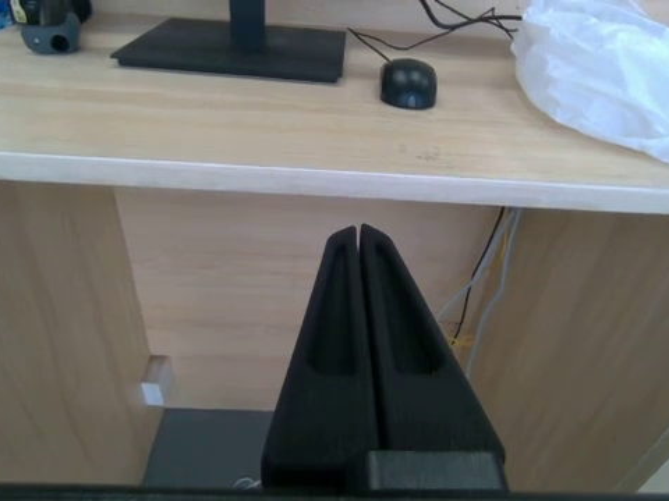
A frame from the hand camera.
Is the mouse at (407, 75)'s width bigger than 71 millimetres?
No

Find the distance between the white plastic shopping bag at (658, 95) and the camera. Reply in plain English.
The distance from the camera to the white plastic shopping bag at (658, 95) is 325 millimetres.

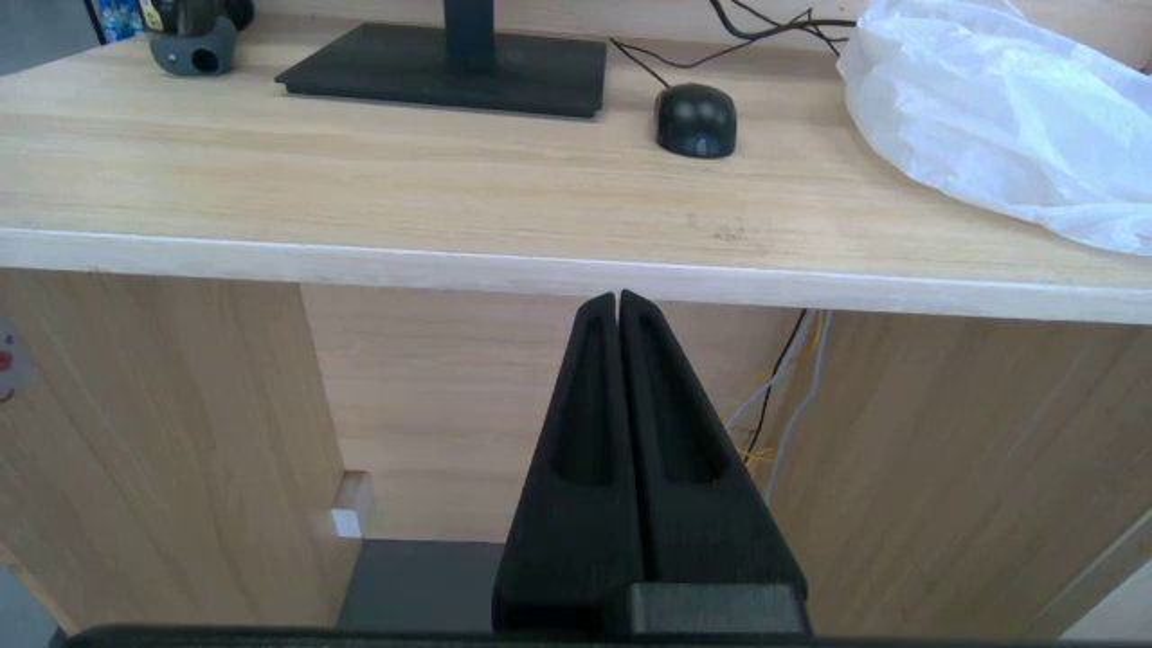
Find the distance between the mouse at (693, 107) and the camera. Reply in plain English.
The distance from the camera to the mouse at (693, 107) is 355 millimetres.

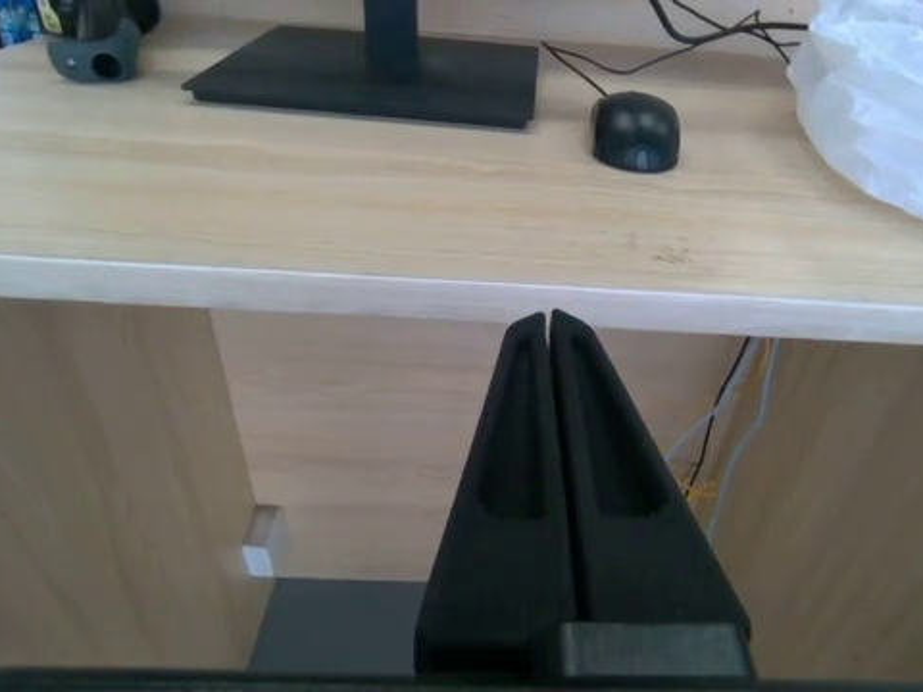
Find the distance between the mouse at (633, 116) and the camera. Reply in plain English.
The distance from the camera to the mouse at (633, 116) is 351 millimetres.

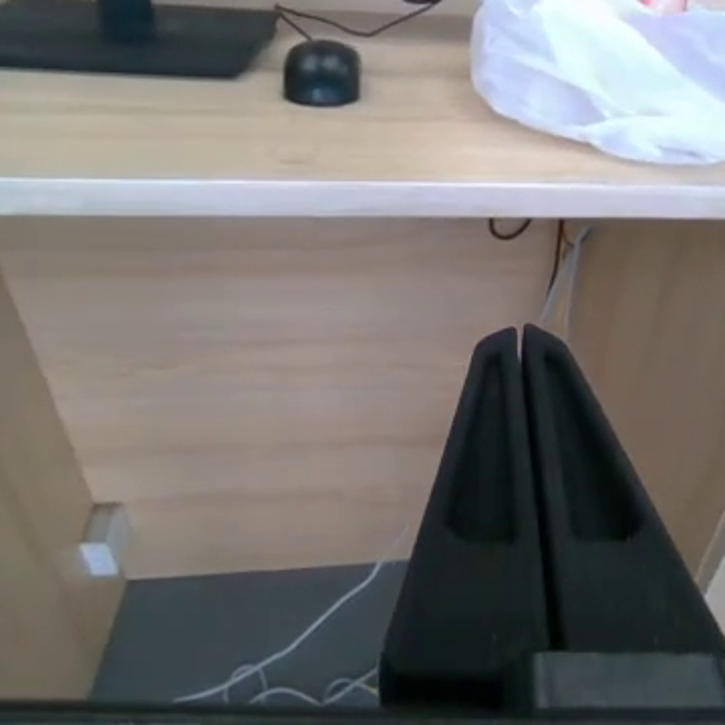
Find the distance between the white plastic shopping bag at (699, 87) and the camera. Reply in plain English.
The distance from the camera to the white plastic shopping bag at (699, 87) is 356 millimetres.

